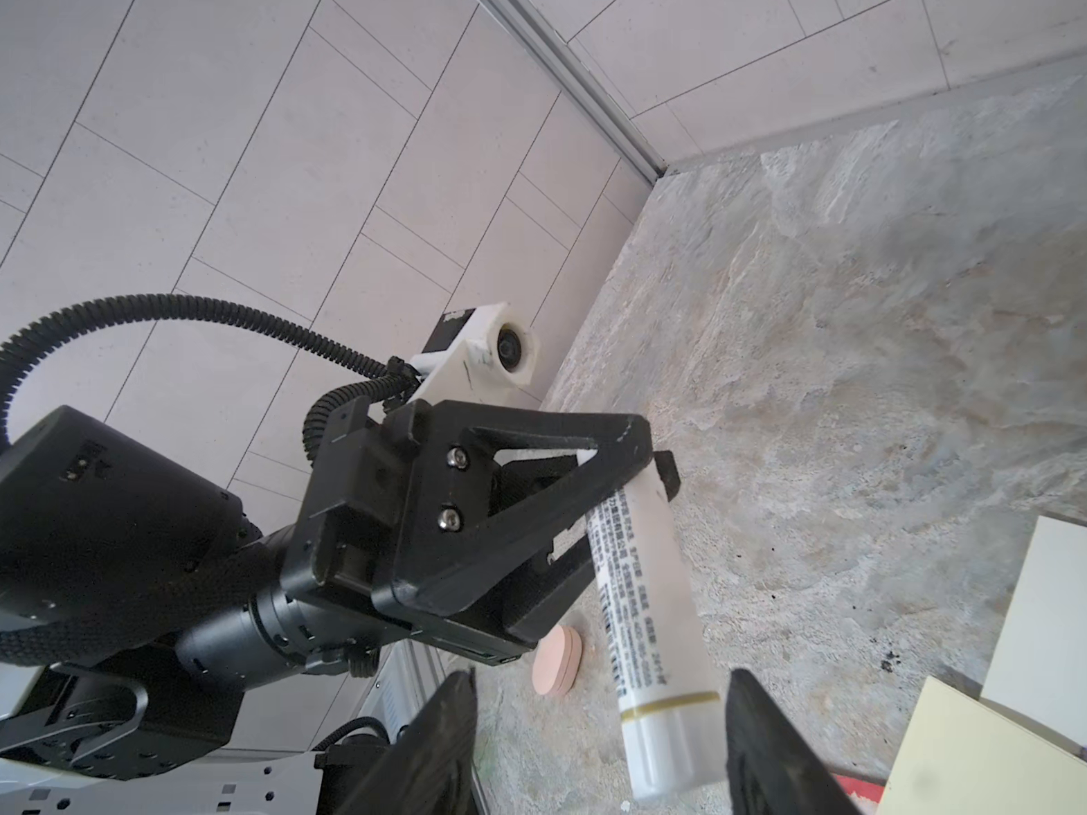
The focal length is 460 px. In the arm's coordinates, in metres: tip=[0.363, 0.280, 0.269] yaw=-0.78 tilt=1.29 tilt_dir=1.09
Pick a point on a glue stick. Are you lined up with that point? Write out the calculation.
Glue stick: at (639, 602)
Where the gripper would land, going straight down: (653, 715)
Offset right in the picture ≈ 0.002 m
Offset up in the picture ≈ 0.023 m
Picture right, in the arm's axes = (cos(yaw), sin(yaw)) = (cos(-0.78), sin(-0.78)) = (0.711, -0.703)
Picture up, in the arm's axes = (-sin(yaw), cos(yaw)) = (0.703, 0.711)
Move = offset right × picture right + offset up × picture up = 0.002 × (0.711, -0.703) + 0.023 × (0.703, 0.711) = (0.018, 0.015) m
Goal = tip + move = (0.363, 0.280) + (0.018, 0.015) = (0.381, 0.295) m
Length of the move = √(0.018² + 0.015²) = 0.023 m
Lined up (within 0.02 m)? 0.023 ≥ 0.02, so no
